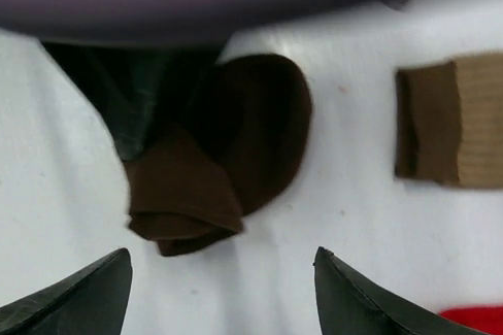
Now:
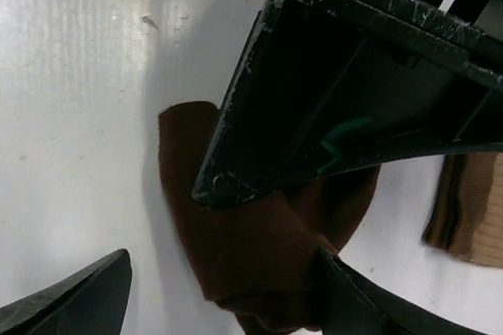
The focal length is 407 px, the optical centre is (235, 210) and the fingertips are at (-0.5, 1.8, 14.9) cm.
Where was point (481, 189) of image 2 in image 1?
[446, 109]
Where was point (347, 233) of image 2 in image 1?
[291, 169]
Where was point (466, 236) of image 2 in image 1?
[442, 162]
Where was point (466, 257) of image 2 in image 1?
[455, 183]
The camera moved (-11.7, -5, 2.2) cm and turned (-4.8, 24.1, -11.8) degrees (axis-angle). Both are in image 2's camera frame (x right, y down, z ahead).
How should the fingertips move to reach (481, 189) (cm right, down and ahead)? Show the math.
Match in image 1: (446, 109)
Lens distortion: small
Corrected for the turn = (446, 109) rotated by (4.8, -24.1, 11.8) degrees = (279, 111)
Parallax in x = 279 − 481 = -202 px
Pixels from centre = 279 − 235 = 44 px
Depth = (focal length × move right − pixels from centre × move ahead) / parallax = (407 × (-11.7) − 44 × 2.2) / (-202) = (-4761.9 − 96.8) / (-202) = -4858.7 / (-202) = 24.1 cm
Right of the camera ≈ 14.8 cm
Down from the camera ≈ -1.3 cm
Offset = (right, down, depth) − fingertips = (14.8, -1.3, 24.1) − (-0.5, 1.8, 14.9) = (15.3, -3.1, 9.2) cm
Between the fingers? no
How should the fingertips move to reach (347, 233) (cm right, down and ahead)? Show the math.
Match in image 1: (291, 169)
Lens distortion: small
Corrected for the turn = (291, 169) rotated by (4.8, -24.1, 11.8) degrees = (128, 127)
Parallax in x = 128 − 347 = -219 px
Pixels from centre = 128 − 235 = -107 px
Depth = (focal length × move right − pixels from centre × move ahead) / parallax = (407 × (-11.7) − (-107) × 2.2) / (-219) = (-4761.9 − (-235.4)) / (-219) = -4526.5 / (-219) = 20.7 cm
Right of the camera = (x − centre x) × depth / focal length = (347 − 235) × 20.7 / 407 = 5.7 cm
Down from the camera = (y − centre y) × depth / focal length = (233 − 210) × 20.7 / 407 = 1.2 cm
Offset = (right, down, depth) − fingertips = (5.7, 1.2, 20.7) − (-0.5, 1.8, 14.9) = (6.2, -0.6, 5.8) cm
Between the fingers? no
